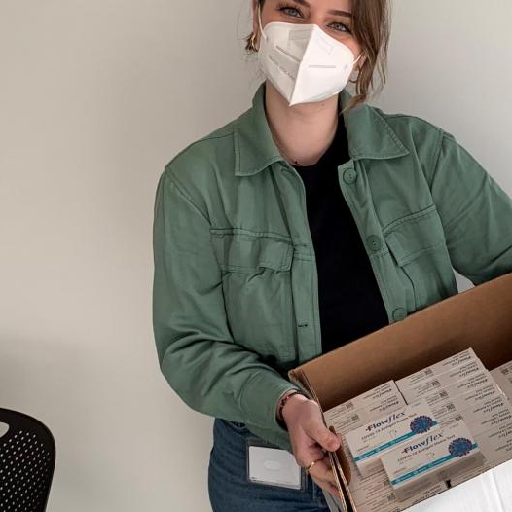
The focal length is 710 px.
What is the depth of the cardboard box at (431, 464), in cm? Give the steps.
Endpoints: (389, 482), (475, 438)
Real size ~ 13.7 cm
Size in pixels = sqrt((475 - 389)**2 + (482 - 438)**2) = 97 px
Distance from the camera = focal length * real size / size in pixels = 710 * 13.7 / 97 = 100.3 cm
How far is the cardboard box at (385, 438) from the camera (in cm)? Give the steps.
Endpoints: (352, 457), (428, 405)
Real size ~ 13.5 cm
Size in pixels = sqrt((428 - 352)**2 + (457 - 405)**2) = 92 px
Distance from the camera = focal length * real size / size in pixels = 710 * 13.5 / 92 = 104.2 cm
